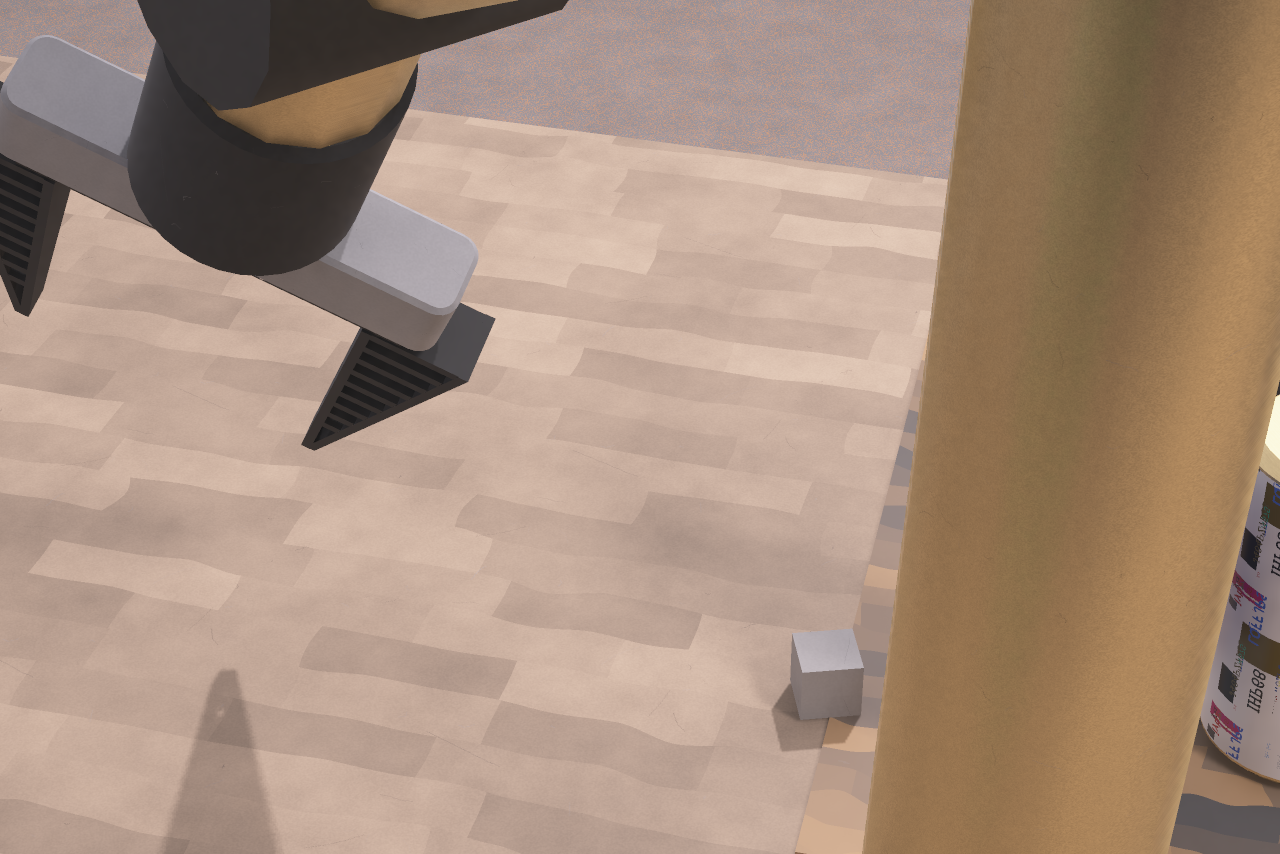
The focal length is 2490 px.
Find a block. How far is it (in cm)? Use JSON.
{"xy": [826, 674], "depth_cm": 84.0}
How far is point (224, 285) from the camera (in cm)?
108.6
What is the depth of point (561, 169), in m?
1.17
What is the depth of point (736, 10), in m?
3.04
